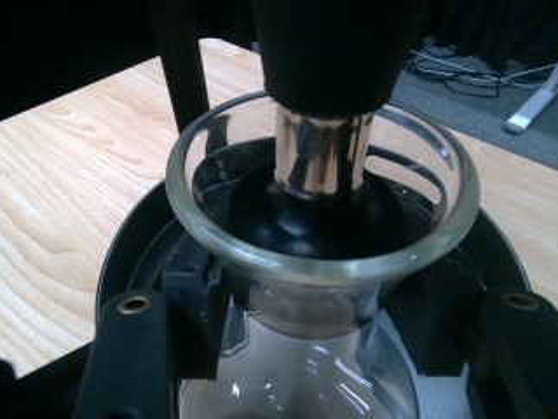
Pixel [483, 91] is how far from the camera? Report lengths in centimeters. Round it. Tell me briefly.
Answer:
Pixel [483, 91] sits 163 centimeters from the camera.
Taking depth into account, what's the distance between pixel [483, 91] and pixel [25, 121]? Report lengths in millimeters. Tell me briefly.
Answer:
The Euclidean distance from pixel [483, 91] to pixel [25, 121] measures 1729 millimeters.
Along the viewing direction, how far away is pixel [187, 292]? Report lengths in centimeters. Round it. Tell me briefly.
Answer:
Along the camera's viewing axis, pixel [187, 292] is 7 centimeters out.
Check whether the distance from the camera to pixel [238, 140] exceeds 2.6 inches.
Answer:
Yes
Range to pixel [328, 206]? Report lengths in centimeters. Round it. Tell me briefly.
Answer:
In camera coordinates, pixel [328, 206] has a depth of 7 centimeters.
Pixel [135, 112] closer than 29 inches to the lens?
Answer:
Yes
